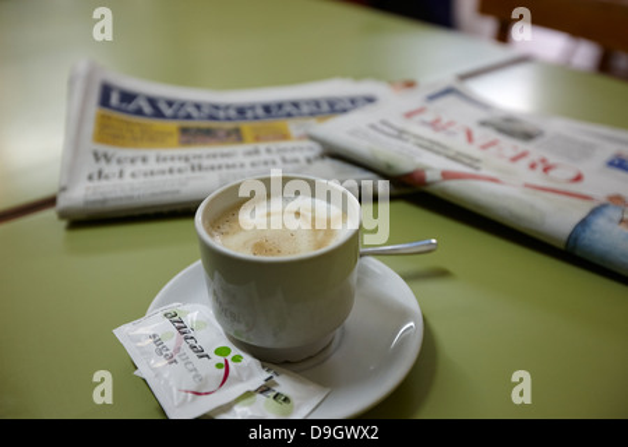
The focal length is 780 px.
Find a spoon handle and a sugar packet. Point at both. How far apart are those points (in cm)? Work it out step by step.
Spoon handle: pixel (402, 247), depth: about 45.6 cm
Sugar packet: pixel (189, 359), depth: about 37.8 cm
Offset in the image plane: about 12.3 cm
Depth offset = 45.6 - 37.8 = 7.8 cm
Straight-line distance = sqrt(offset in the image plane^2 + depth offset^2) = sqrt(12.3^2 + 7.8^2) = 14.6 cm
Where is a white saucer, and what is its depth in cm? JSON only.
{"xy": [355, 341], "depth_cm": 39.8}
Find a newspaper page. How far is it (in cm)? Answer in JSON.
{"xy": [191, 138], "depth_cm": 57.6}
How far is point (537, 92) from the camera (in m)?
0.703
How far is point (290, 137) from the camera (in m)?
0.590
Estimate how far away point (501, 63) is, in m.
0.780
